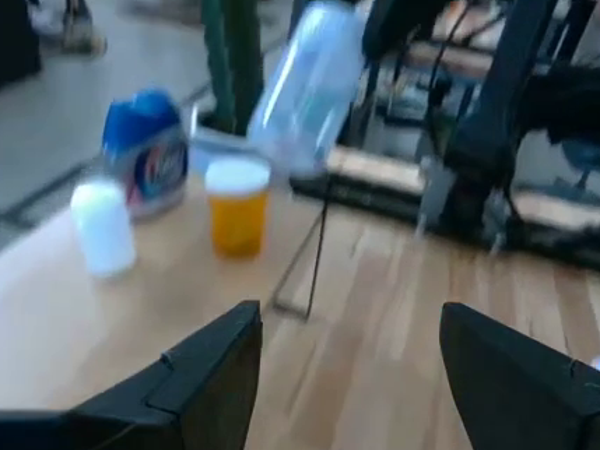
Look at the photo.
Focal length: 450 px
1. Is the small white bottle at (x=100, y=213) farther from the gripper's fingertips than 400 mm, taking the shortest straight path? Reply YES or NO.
NO
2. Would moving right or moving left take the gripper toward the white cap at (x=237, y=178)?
left
